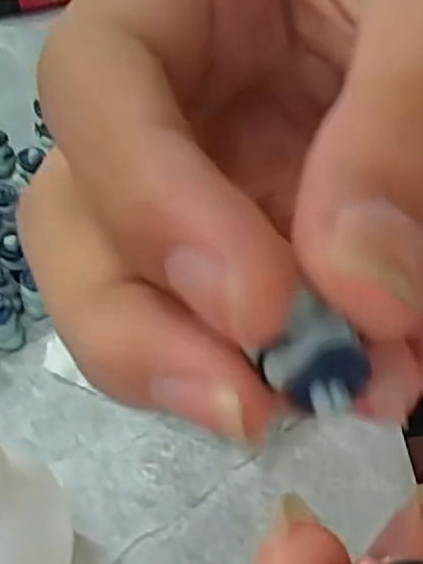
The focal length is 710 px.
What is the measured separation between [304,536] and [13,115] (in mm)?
214

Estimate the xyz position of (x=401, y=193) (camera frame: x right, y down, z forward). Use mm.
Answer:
(20, -9, 77)

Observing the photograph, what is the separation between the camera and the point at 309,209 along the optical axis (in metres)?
0.079

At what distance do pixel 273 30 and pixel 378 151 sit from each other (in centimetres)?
4.2

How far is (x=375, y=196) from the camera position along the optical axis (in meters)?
0.077

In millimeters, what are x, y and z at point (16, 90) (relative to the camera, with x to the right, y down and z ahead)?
(-70, -68, 263)

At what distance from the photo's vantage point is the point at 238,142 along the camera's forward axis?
0.382 feet

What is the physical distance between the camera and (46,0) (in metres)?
0.296

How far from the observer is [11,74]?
0.885 ft

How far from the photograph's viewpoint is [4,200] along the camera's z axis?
21.1cm

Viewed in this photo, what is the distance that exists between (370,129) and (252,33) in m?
0.037

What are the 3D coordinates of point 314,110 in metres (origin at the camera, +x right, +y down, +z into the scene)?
(0.018, -0.030, 0.127)

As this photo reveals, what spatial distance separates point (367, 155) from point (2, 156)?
6.88 inches

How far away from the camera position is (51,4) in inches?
11.70

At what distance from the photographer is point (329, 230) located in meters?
0.075

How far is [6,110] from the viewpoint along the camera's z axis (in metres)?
0.255

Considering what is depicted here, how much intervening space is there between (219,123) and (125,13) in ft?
0.095
